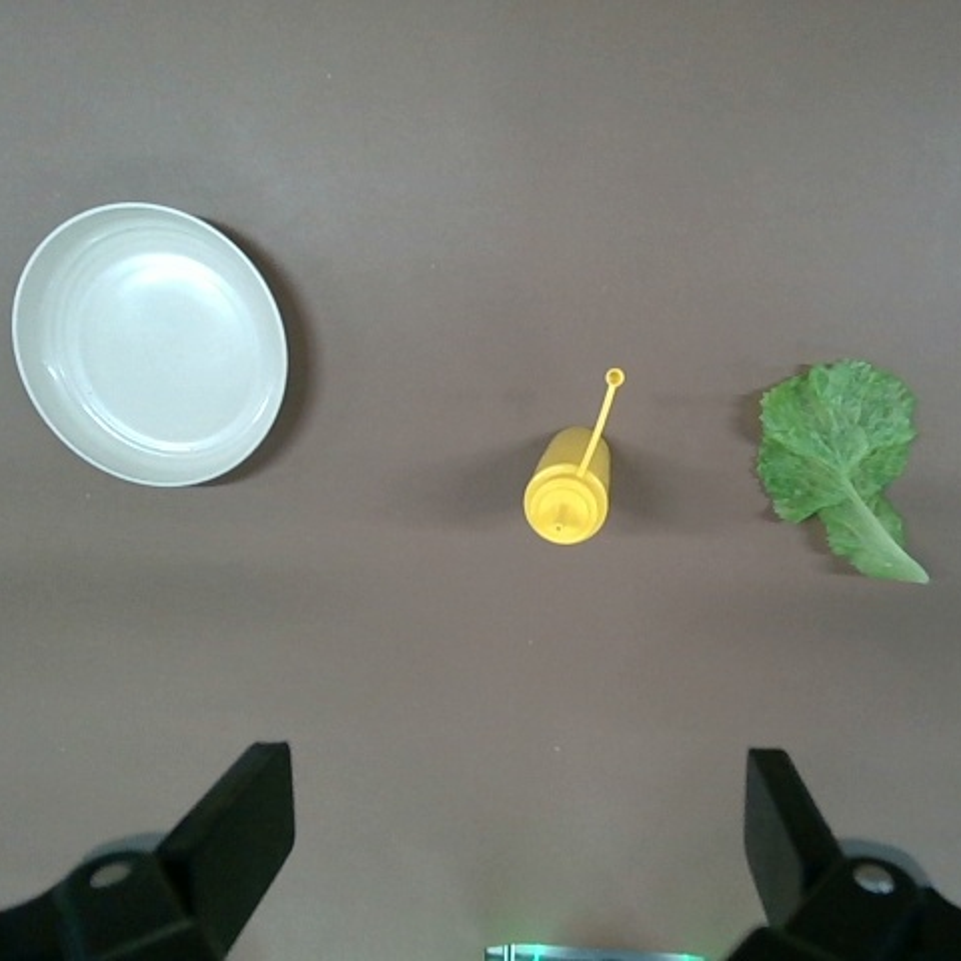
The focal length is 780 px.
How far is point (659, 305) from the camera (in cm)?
54.7
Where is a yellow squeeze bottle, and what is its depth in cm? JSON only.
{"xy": [565, 499], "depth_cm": 42.6}
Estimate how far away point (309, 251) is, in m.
0.548
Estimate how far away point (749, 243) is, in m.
0.534
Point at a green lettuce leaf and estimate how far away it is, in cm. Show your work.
Pixel: (837, 425)
Edge pixels: (830, 366), (845, 557)
Apparent size = √((845 − 830)² + (557 − 366)²) = 192 px
Actual size ≈ 13.8 cm
Distance = focal length × actual size ÷ apparent size = 780 × 13.8 ÷ 192 = 56.1 cm
